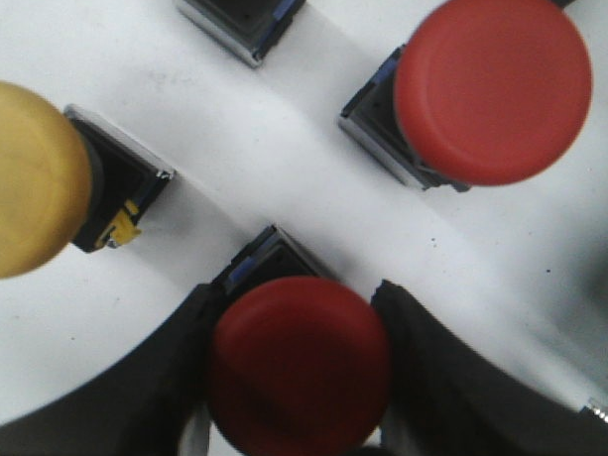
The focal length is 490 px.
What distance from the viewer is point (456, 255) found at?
17.4cm

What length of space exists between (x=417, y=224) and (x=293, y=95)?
6.2cm

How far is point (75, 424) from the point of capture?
65mm

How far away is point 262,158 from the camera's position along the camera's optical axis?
0.17m

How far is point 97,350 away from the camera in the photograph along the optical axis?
170mm

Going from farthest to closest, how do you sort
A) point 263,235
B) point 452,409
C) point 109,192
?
point 263,235, point 109,192, point 452,409

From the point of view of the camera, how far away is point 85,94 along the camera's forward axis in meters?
0.16

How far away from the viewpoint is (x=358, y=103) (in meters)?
0.14

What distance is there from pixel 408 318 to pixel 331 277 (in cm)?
6.9

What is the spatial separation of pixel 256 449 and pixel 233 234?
8.2 centimetres

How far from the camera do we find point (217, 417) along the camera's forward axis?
101mm

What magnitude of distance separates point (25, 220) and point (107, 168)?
0.131 ft

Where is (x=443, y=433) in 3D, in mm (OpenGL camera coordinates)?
(22, -33, -80)

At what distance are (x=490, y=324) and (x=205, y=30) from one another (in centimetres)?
14.1

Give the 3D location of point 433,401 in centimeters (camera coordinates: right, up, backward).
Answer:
(2.2, -3.0, -8.5)

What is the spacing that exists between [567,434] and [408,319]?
42 millimetres

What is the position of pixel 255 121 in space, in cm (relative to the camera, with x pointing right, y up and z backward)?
(-1.7, 3.6, -16.5)

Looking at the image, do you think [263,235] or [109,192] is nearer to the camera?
[109,192]

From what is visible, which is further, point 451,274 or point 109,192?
point 451,274

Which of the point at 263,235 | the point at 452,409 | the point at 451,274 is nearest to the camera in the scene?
the point at 452,409

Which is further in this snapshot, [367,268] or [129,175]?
[367,268]

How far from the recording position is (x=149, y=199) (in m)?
0.14

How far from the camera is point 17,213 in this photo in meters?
0.09
